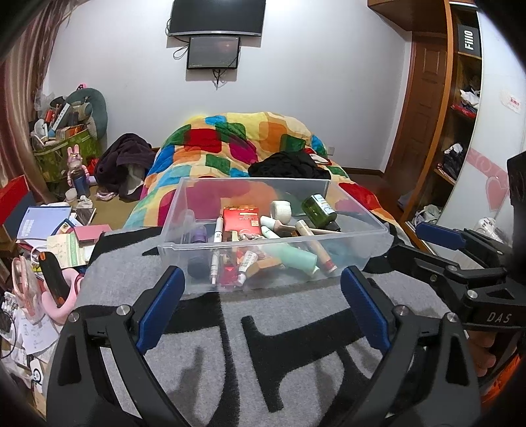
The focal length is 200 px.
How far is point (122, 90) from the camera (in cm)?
114.8
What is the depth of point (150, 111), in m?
1.350
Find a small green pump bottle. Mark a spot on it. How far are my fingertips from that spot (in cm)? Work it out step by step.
Where the fingertips would meet: pixel (263, 264), depth ≈ 13.1 cm
Small green pump bottle: pixel (316, 208), depth ≈ 31.9 cm
Forward = object depth − fingertip depth = 31.9 − 13.1 = 18.8 cm
Right of the fingertips ≈ 8.6 cm
Down from the fingertips ≈ -4.0 cm
Distance = √(forward² + right² + down²) = √(18.8² + 8.6² + (-4.0)²) = 21.1 cm
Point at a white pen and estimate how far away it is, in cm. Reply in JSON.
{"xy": [218, 236], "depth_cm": 27.6}
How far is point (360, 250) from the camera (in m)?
0.225
